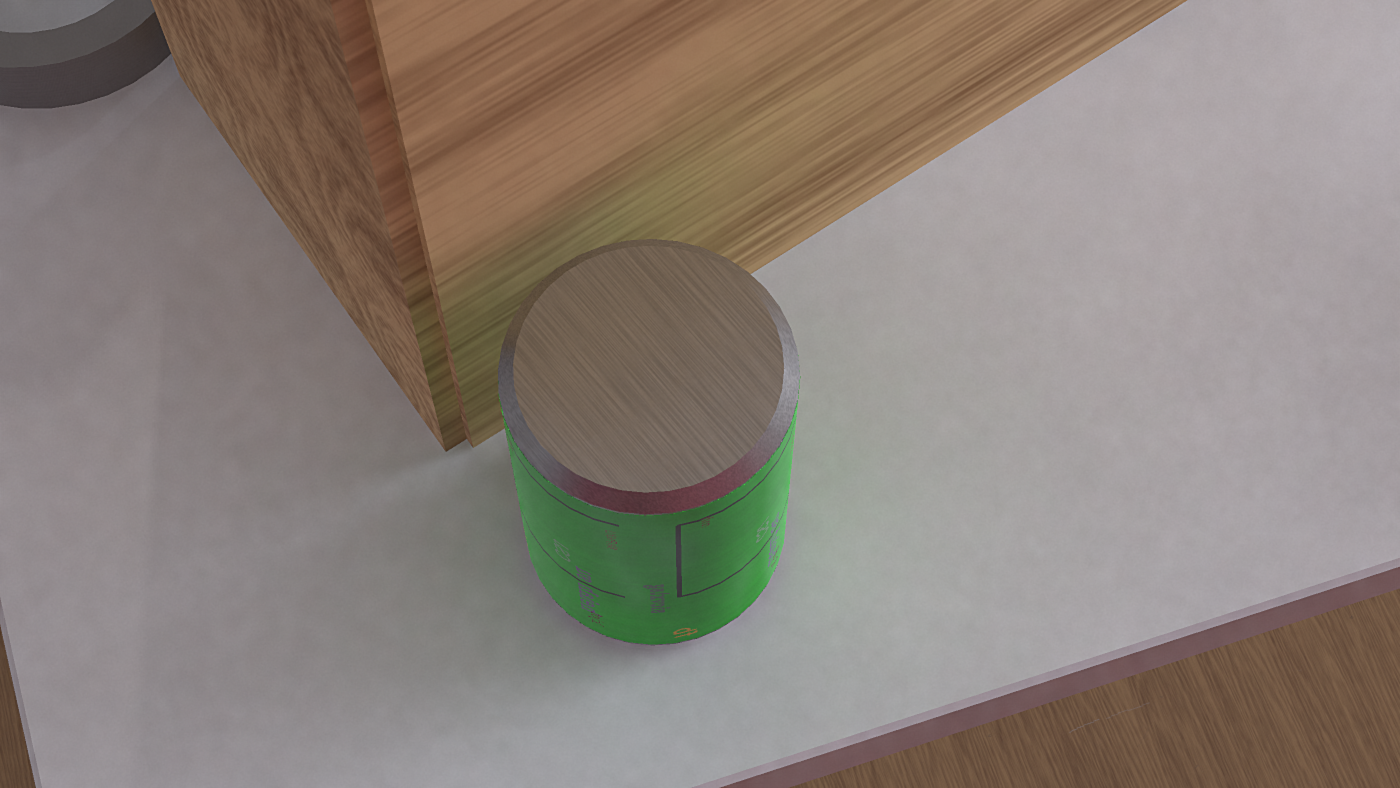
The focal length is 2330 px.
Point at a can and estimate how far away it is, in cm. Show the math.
Location: (651, 437)
Edge pixels: (508, 442), (793, 442)
Size in the image = 793 - 508 = 285 px
True size ≈ 6.9 cm
Distance = focal length × true size / size in the image = 2330 × 6.9 / 285 = 56.4 cm
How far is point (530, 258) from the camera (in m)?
0.600
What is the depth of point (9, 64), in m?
0.701
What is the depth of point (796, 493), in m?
0.671
